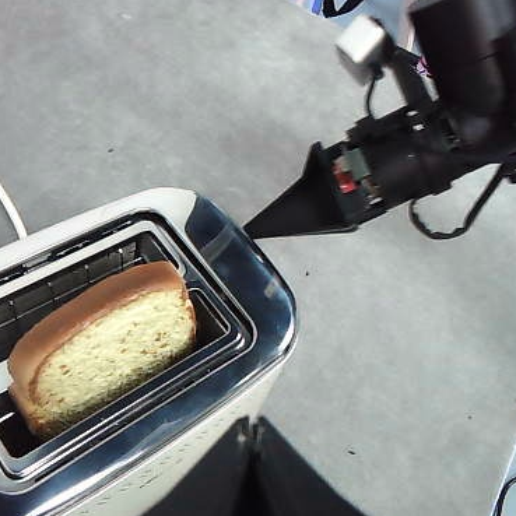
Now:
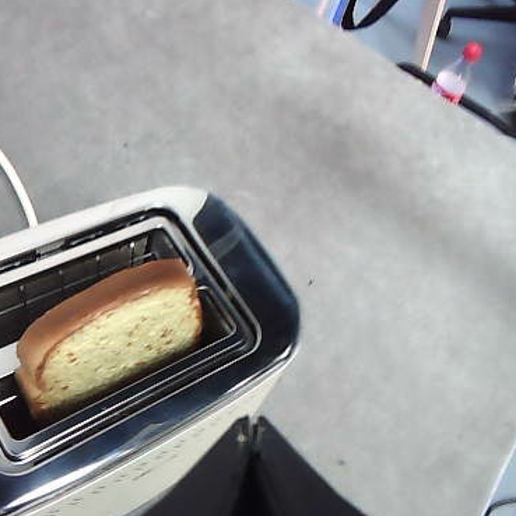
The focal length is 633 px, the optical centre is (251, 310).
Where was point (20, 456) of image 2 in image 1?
[21, 474]
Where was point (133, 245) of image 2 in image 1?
[121, 251]
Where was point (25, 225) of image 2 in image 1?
[15, 239]
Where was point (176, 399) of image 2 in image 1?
[176, 403]
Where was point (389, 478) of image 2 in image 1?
[401, 465]
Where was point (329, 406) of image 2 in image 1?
[335, 397]
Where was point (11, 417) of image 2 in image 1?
[9, 434]
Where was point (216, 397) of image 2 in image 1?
[216, 398]
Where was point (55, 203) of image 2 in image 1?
[44, 214]
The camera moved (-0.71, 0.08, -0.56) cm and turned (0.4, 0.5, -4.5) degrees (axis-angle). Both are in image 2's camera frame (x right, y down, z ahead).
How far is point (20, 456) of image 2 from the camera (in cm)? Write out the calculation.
In image 1: (21, 474)
Lens distortion: small
Corrected for the turn = (21, 474) rotated by (-0.4, -0.5, 4.5) degrees = (2, 460)
Parallax in x = 2 − 20 = -18 px
Pixels from centre = 2 − 251 = -249 px
Depth = (focal length × move right − pixels from centre × move ahead) ÷ parallax = (633 × (-0.71) − (-249) × (-0.56)) ÷ (-18) = (-449.43 − 139.44) ÷ (-18) = -588.87 ÷ (-18) = 32.7 cm
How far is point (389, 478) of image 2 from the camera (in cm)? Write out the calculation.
In image 1: (401, 465)
Lens distortion: small
Corrected for the turn = (401, 465) rotated by (-0.4, -0.5, 4.5) degrees = (383, 480)
Parallax in x = 383 − 389 = -6 px, too small to triangulate
Depth ≈ 56.6 cm
